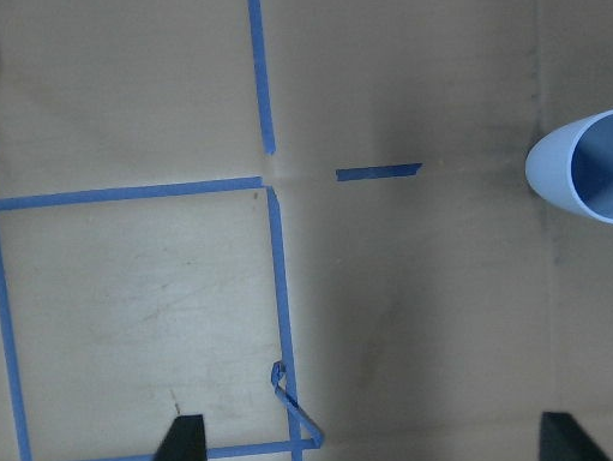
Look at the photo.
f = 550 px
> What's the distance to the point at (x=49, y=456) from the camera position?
0.512 meters
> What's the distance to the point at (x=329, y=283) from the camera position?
0.487 meters
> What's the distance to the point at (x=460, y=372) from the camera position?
0.495 meters
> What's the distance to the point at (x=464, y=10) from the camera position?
0.455 meters
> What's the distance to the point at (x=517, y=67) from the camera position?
0.460 meters
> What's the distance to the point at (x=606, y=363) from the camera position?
0.492 meters
